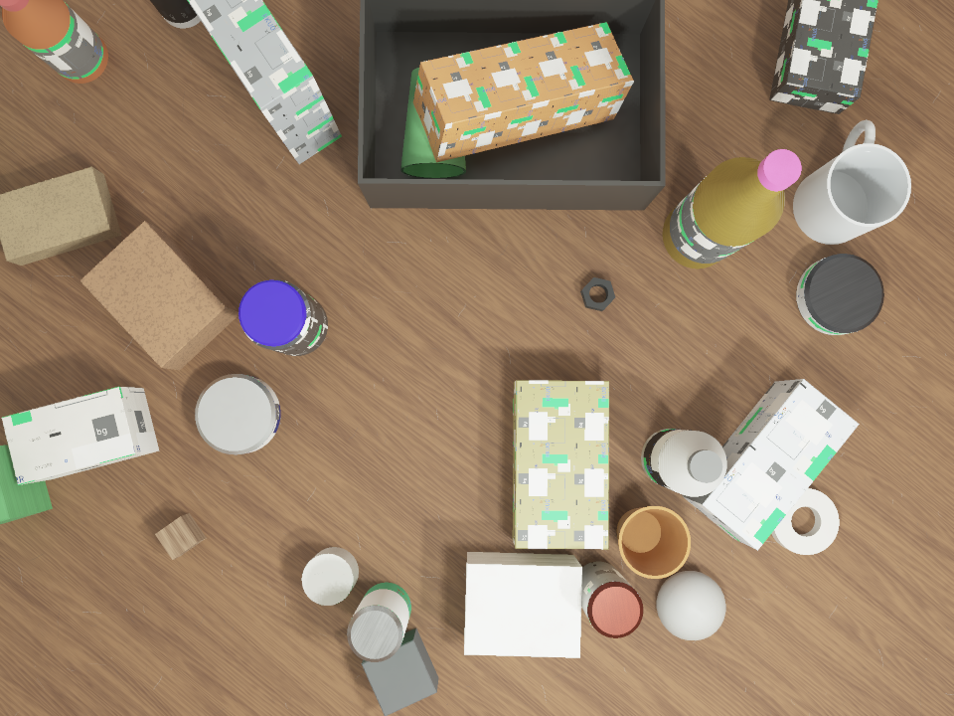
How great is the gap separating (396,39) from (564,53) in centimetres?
20.6

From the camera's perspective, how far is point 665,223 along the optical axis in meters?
1.08

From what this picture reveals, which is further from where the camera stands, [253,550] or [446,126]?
[253,550]

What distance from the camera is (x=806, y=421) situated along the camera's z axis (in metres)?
0.99

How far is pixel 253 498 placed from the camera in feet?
3.53

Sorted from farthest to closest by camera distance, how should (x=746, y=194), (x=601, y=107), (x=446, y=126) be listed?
(x=601, y=107) → (x=446, y=126) → (x=746, y=194)

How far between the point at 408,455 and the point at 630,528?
0.25 m

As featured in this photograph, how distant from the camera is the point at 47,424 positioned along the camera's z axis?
1000 millimetres

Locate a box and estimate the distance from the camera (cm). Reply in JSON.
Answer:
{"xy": [774, 459], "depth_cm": 98.4}

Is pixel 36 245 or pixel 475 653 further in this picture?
pixel 36 245

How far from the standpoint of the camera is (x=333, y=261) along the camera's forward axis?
1.09m

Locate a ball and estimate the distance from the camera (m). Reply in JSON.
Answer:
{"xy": [691, 606], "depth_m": 1.002}

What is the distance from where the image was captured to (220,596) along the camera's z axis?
106.9 centimetres

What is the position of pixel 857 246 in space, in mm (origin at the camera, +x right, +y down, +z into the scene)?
(416, -122, 1092)

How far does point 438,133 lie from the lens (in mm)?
984

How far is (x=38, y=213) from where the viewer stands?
1.05 m

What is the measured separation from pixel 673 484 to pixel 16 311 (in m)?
0.72

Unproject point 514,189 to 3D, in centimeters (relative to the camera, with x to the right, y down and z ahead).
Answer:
(3.7, -16.8, 99.4)

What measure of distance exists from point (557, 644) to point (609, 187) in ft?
1.49
